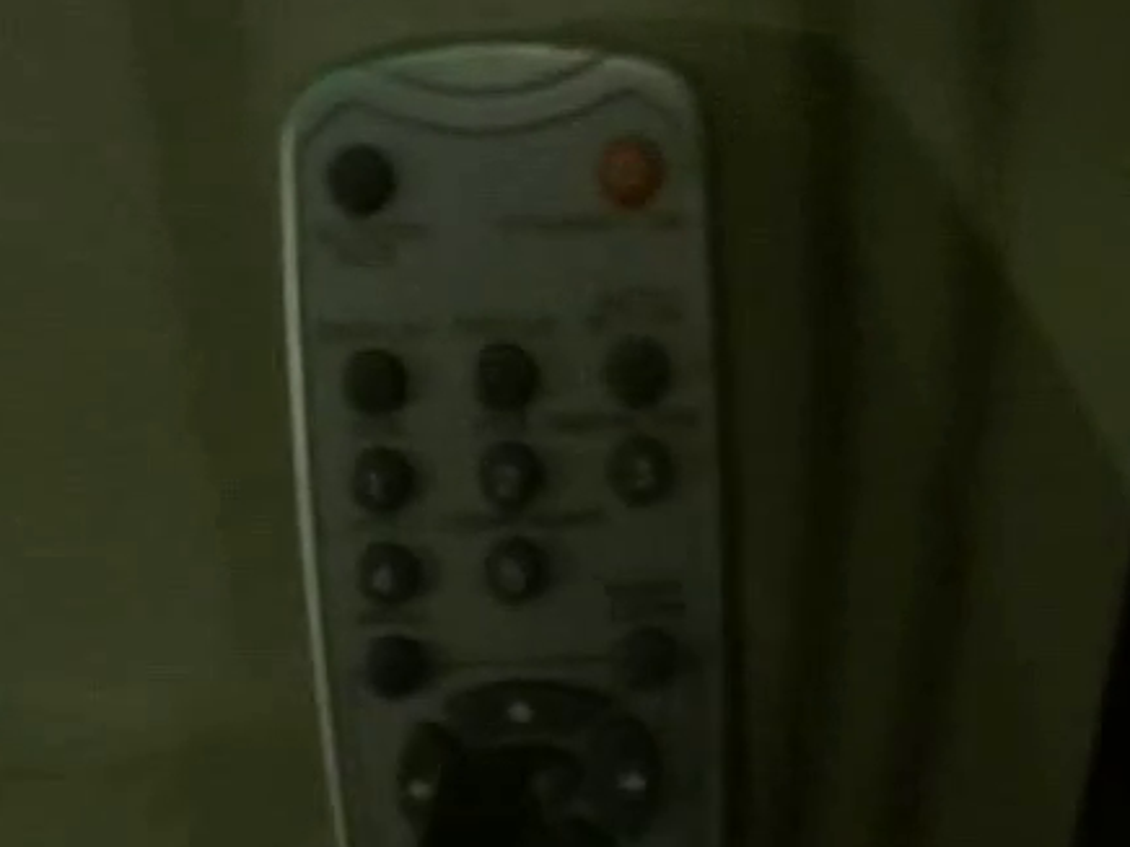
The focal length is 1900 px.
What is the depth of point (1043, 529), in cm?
24.1
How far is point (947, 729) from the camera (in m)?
0.262
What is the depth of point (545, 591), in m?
0.218
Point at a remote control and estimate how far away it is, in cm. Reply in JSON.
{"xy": [519, 514], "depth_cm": 21.5}
